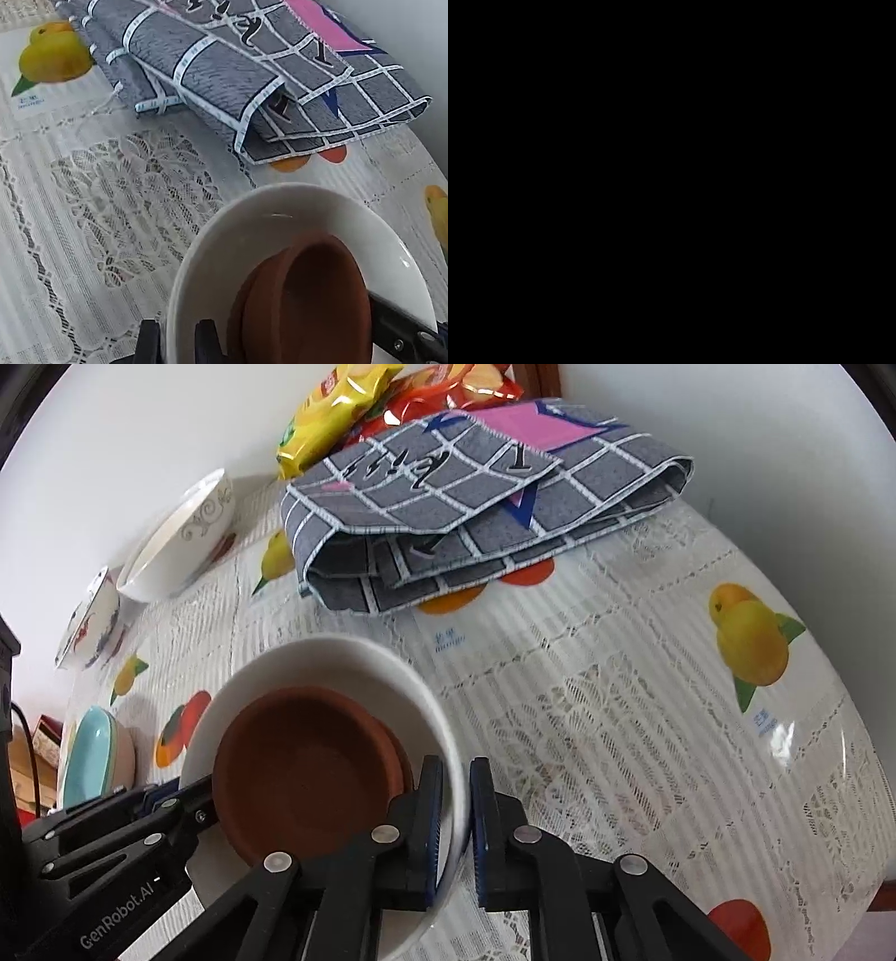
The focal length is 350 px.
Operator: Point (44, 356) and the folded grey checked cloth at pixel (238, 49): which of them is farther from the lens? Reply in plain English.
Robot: Out of point (44, 356) and the folded grey checked cloth at pixel (238, 49), the one further from the camera is the folded grey checked cloth at pixel (238, 49).
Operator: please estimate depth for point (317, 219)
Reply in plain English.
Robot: The estimated depth of point (317, 219) from the camera is 13.7 cm.
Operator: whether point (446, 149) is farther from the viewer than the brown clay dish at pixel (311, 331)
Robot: yes
